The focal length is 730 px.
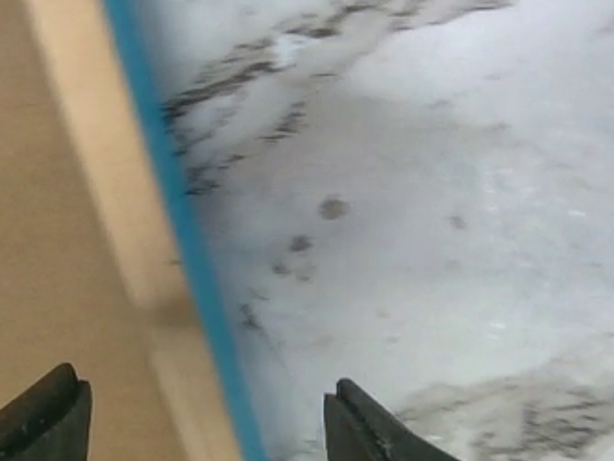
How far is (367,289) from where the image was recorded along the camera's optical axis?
0.179m

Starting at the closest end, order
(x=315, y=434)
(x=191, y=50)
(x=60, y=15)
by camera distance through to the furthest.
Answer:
1. (x=60, y=15)
2. (x=191, y=50)
3. (x=315, y=434)

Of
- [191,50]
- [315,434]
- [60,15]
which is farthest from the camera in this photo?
[315,434]

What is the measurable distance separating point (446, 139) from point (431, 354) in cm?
5.4

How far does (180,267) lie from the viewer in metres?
0.157

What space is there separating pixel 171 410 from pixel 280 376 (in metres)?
0.032

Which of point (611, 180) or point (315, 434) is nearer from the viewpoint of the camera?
point (611, 180)

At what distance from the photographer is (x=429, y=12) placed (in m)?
0.157

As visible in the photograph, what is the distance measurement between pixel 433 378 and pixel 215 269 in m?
0.062

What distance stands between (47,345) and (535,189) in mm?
122

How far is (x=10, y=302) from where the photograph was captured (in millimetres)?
173

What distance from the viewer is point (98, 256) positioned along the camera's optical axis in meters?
0.169

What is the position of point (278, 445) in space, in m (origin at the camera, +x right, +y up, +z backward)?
(-0.008, -0.059, -0.196)

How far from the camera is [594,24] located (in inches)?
6.16

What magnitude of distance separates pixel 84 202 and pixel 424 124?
0.258 feet

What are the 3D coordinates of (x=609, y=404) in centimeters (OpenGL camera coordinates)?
(7.6, -4.4, -18.6)

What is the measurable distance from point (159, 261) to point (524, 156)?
83 millimetres

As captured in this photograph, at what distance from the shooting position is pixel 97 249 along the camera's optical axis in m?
0.169

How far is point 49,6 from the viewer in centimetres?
14.0

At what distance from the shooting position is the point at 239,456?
0.175m

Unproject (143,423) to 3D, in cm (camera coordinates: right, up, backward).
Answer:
(-4.3, -5.0, -18.4)

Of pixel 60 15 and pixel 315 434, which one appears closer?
pixel 60 15
